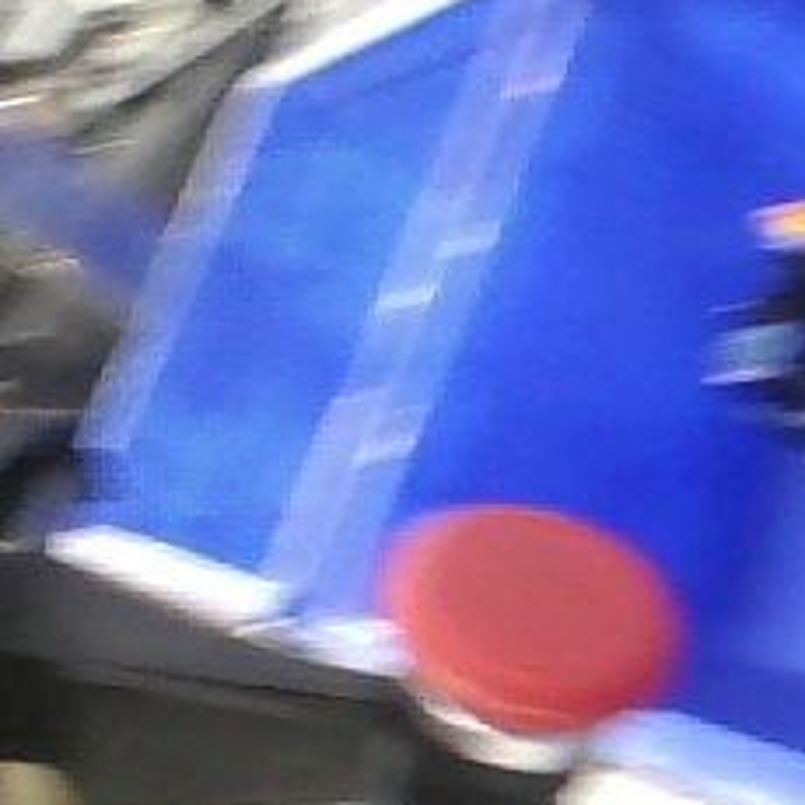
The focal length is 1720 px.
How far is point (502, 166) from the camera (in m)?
0.654
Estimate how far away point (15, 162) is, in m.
1.048
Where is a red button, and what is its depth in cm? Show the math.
Location: (537, 617)
Edge pixels: (383, 571), (669, 666)
Apparent size = √((669 − 383)² + (666 − 571)²) = 301 px
Actual size ≈ 3.8 cm
Distance from the camera = focal length × actual size ÷ apparent size = 1720 × 3.8 ÷ 301 = 21.7 cm
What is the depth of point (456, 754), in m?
0.225
